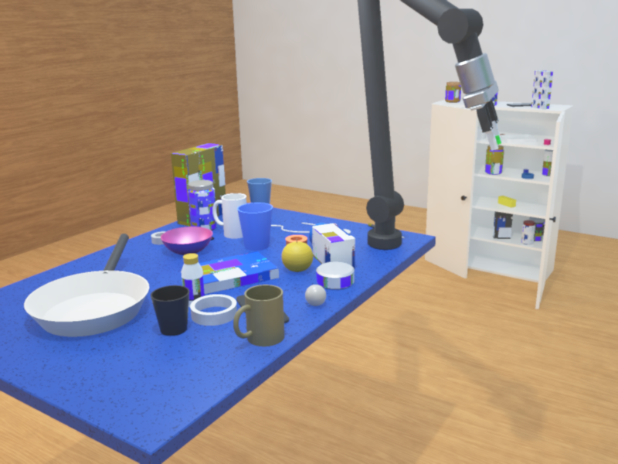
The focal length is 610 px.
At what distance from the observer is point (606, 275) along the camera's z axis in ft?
10.75

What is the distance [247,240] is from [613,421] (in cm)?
146.9

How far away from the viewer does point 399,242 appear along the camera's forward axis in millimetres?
1572

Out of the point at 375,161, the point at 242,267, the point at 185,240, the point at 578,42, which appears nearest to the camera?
the point at 242,267

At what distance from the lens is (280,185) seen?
5.20 meters

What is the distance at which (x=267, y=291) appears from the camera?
1.15 m

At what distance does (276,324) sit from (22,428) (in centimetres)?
149.1

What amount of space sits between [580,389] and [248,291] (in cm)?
169.1

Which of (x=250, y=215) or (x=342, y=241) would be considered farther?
(x=250, y=215)

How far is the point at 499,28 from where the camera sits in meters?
3.84

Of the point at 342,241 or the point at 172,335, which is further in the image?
the point at 342,241

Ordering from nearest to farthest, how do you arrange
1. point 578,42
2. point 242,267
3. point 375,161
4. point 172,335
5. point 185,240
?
point 172,335, point 242,267, point 375,161, point 185,240, point 578,42

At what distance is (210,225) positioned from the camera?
1.72 m

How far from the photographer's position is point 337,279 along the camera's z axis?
1.33 m

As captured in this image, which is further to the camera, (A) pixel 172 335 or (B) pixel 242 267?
(B) pixel 242 267

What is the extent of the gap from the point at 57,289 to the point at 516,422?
5.208ft

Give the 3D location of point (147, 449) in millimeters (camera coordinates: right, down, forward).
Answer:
(-226, 304, 853)

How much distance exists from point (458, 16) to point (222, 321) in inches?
30.42

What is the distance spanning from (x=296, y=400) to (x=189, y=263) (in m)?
1.18

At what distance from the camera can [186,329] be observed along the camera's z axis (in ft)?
3.87

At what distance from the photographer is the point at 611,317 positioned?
2.83 m

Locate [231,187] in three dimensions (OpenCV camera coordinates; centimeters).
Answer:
(-65.7, -37.6, 516.2)

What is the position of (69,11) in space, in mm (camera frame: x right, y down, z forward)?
(-1476, -1361, 3766)
